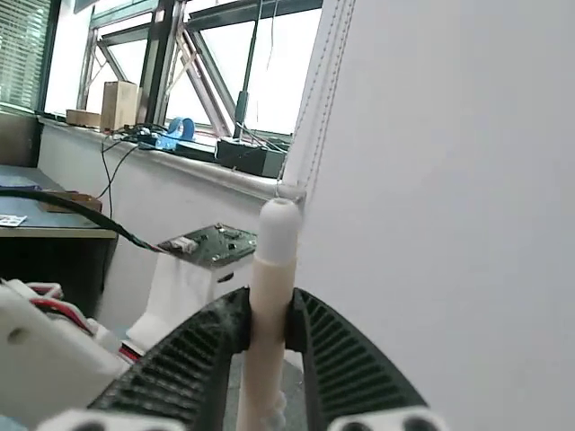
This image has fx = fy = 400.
Range to the cream pen at pixel (x=267, y=296)? Tell me briefly.

Around 123 mm.

What's the difference between how far the spot at (x=113, y=95) is and how far the spot at (x=281, y=118) is from the camera? Tell me briefly.

The gap is 382 mm.

For the spot at (x=225, y=205) and the spot at (x=156, y=95), which is farther from the camera? Tell me briefly.

It's the spot at (x=156, y=95).

From the camera, how far is the spot at (x=550, y=32)? Tell me briefly.

Somewhere near 390 mm.

Nearer to camera: the spot at (x=272, y=226), or the spot at (x=201, y=19)? Tell me briefly.

That's the spot at (x=272, y=226).

How far is the cream pen at pixel (x=267, y=296) located from the spot at (x=550, y=32)? Tell me briefly.

Just about 421 mm.

